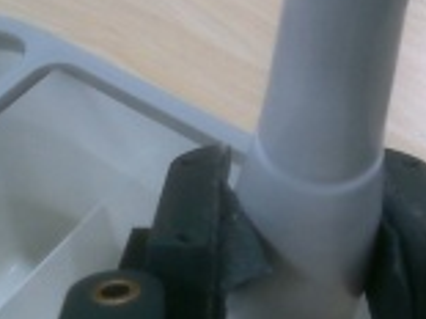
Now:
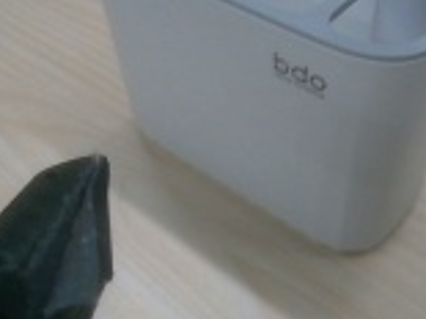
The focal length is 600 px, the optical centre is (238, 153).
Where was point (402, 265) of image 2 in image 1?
out of view
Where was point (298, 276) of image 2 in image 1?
out of view
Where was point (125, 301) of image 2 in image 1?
out of view
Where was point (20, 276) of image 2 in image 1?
on the gripper
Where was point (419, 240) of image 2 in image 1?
out of view
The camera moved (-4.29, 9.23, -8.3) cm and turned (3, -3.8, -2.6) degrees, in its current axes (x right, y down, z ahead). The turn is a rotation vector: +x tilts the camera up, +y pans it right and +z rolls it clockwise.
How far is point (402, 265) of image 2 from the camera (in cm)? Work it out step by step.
In image 1: out of view, so can't triangulate
Depth by eye ≈ 25.3 cm
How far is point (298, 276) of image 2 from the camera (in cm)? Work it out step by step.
In image 1: out of view, so can't triangulate
Depth by eye ≈ 25.1 cm
